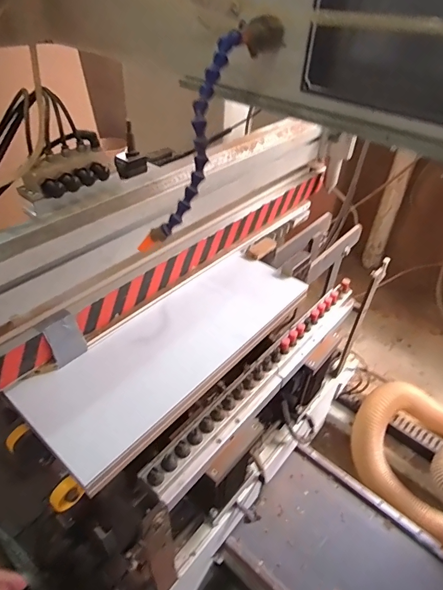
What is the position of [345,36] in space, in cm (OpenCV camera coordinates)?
(12.2, -25.3, 37.6)

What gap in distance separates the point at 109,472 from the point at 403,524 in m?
0.973

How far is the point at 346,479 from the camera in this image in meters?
1.182

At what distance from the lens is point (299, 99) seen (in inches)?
17.08

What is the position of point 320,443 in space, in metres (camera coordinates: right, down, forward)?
(0.407, 0.609, 1.567)

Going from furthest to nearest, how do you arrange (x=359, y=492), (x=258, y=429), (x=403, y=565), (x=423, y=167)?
(x=423, y=167), (x=359, y=492), (x=403, y=565), (x=258, y=429)

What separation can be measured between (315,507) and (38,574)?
2.907ft

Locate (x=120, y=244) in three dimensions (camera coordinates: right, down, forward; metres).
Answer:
(-0.154, -0.077, 0.588)

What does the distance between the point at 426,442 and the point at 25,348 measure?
1375 mm

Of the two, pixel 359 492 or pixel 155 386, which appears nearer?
pixel 155 386

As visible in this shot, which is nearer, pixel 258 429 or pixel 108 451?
pixel 108 451

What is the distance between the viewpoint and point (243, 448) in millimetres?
751

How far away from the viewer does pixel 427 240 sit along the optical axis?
2.021 m

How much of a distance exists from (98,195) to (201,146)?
240 millimetres

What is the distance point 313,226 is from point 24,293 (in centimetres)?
76.0

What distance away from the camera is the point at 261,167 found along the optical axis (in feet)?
2.562

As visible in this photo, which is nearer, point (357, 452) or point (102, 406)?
point (102, 406)

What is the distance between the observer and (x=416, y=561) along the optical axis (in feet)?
3.418

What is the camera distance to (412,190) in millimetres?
1997

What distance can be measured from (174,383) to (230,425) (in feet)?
0.634

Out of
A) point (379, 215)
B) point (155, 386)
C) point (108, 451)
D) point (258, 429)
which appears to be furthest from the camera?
point (379, 215)

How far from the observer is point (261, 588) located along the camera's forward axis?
0.972 metres

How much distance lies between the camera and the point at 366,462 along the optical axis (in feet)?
4.342
